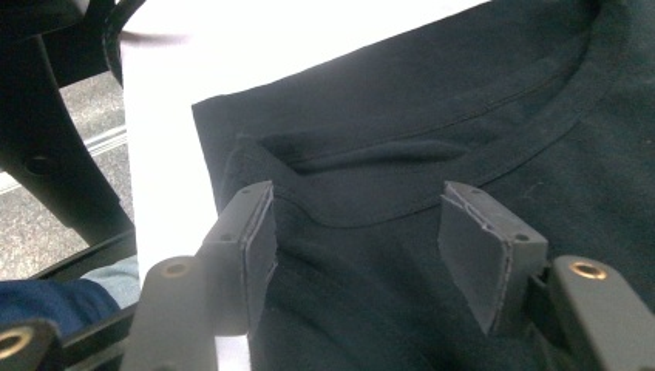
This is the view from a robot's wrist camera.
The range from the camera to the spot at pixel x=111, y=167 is 111.0 centimetres.
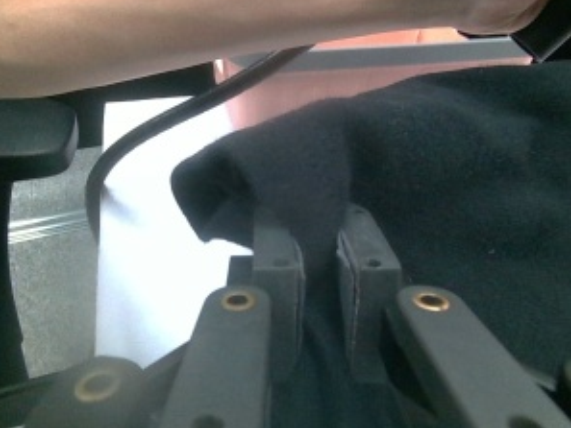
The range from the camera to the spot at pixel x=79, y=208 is 129.4 centimetres.
